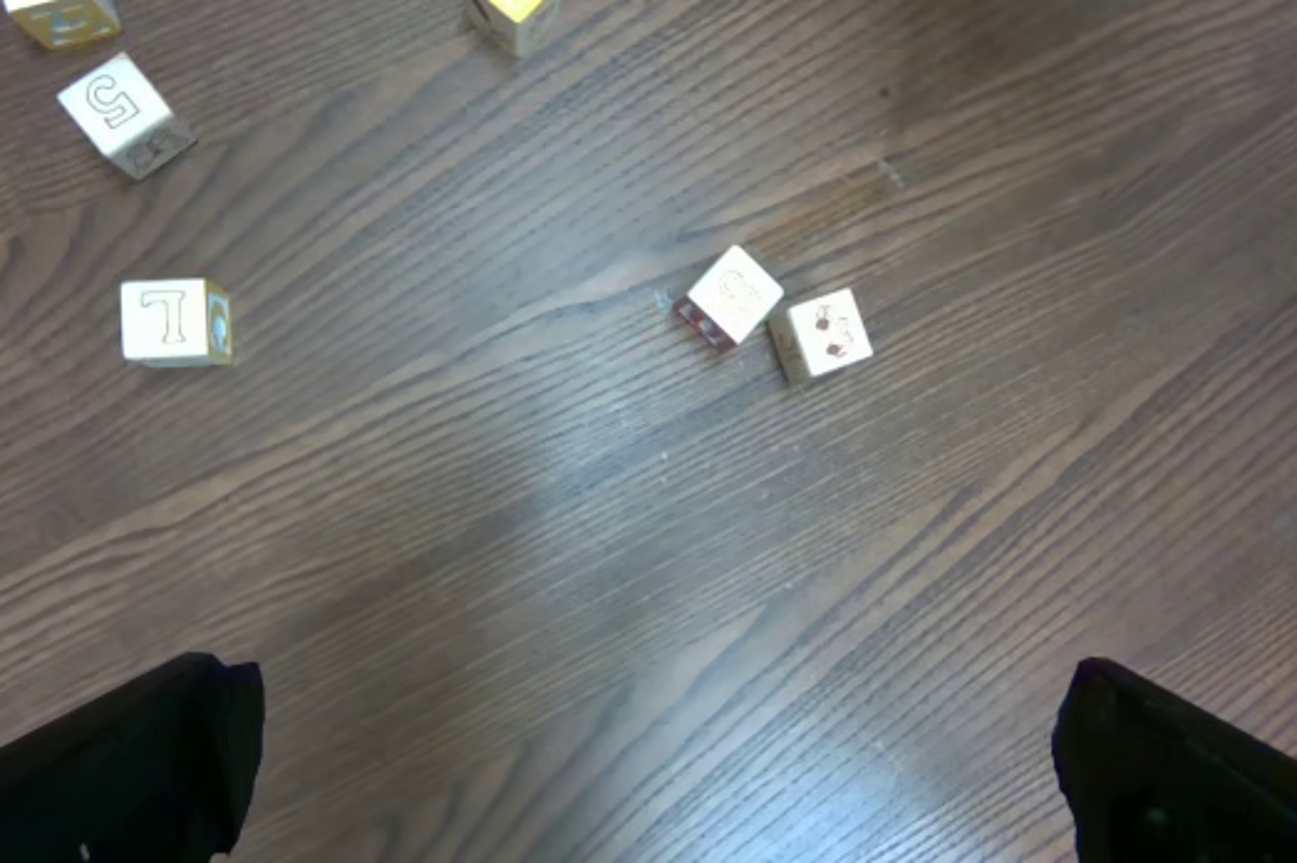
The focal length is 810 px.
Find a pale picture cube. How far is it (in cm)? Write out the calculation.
Pixel: (174, 313)
Edges: (177, 281), (177, 365)
Size in pixels = 365 - 281 = 84 px
True size: about 3.2 cm
Distance from the camera = focal length * true size / size in pixels = 810 * 3.2 / 84 = 30.9 cm
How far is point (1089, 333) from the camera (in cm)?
38.6
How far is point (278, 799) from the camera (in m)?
0.33
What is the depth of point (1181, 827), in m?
0.07
